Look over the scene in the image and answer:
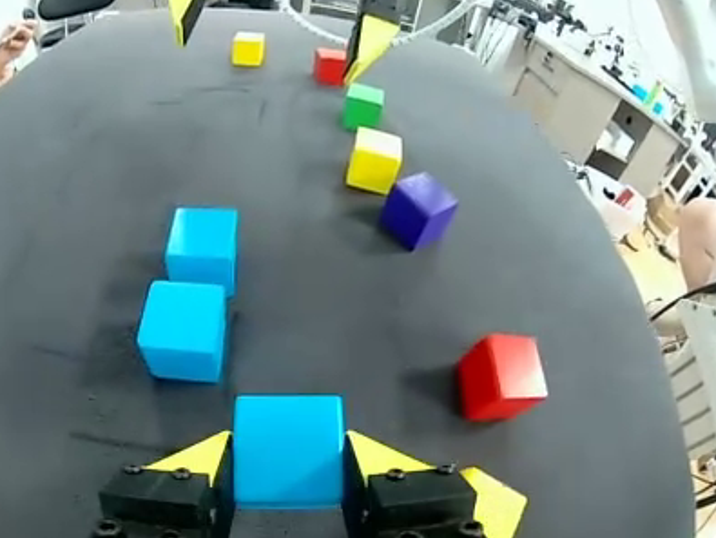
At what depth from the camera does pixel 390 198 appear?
0.221m

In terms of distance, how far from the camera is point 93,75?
30.1 cm

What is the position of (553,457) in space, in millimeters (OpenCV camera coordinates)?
(108, 94, 164)

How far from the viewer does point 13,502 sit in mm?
82

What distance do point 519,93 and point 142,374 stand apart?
7.311 feet

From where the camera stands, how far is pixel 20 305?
0.137 meters

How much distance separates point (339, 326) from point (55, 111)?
32.3 centimetres

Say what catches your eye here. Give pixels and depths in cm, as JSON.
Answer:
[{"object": "blue cube", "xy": [289, 450], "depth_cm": 9.2}]

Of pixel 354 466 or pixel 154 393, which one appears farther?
pixel 154 393

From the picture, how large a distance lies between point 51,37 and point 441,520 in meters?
2.481

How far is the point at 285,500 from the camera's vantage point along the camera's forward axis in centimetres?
8.4

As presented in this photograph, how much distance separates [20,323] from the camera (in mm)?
131

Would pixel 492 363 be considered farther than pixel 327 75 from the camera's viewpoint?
No

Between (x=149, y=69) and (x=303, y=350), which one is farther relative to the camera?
(x=149, y=69)

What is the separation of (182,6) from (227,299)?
15.4cm

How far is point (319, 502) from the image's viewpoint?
86mm

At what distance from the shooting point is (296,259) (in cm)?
20.1

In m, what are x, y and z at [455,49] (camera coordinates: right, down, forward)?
(0.196, -0.400, 0.606)
